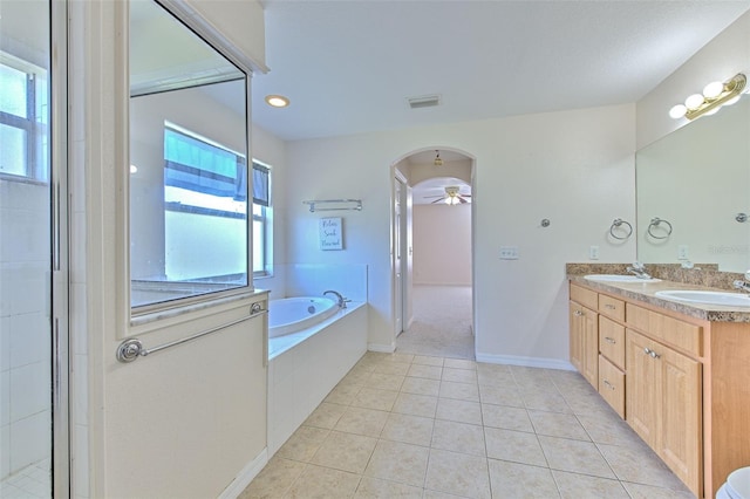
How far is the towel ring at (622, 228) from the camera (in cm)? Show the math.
Opposite edges: (608, 230), (632, 230)
Actual size ≈ 21.4 cm
Size in the image = 632 - 608 = 24 px
Focal length ≈ 300 px
Depth = focal length · actual size / size in the image = 300 · 21.4 / 24 = 267.5 cm
